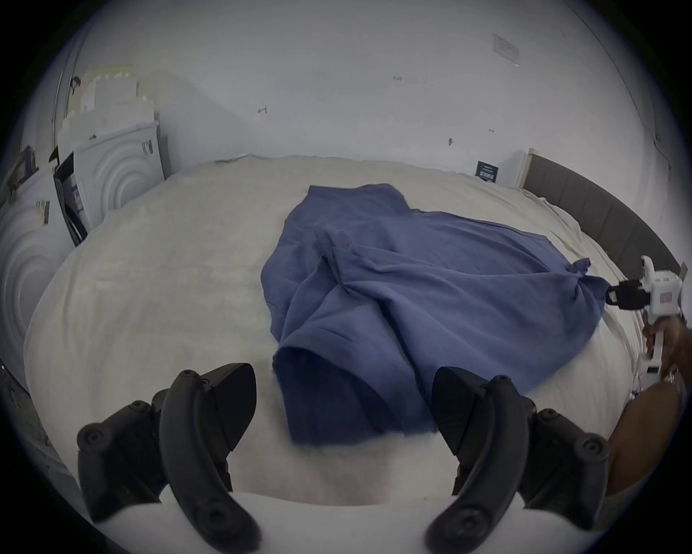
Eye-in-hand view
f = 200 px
Which is nearest the camera out of the spot at (x=460, y=434) and the spot at (x=299, y=316)? Reply in plain English.
the spot at (x=460, y=434)
i need the depth for the spot at (x=316, y=130)
Round it. Reply in plain English.
Roughly 0.81 meters from the viewpoint.
How much farther off is the spot at (x=419, y=123) than the spot at (x=338, y=298)? Round it. Reply in plain English.
Around 0.64 meters, I think.
At what distance from the camera does the spot at (x=248, y=280) appear? Round it. Reply in plain English.
0.19 meters or so.
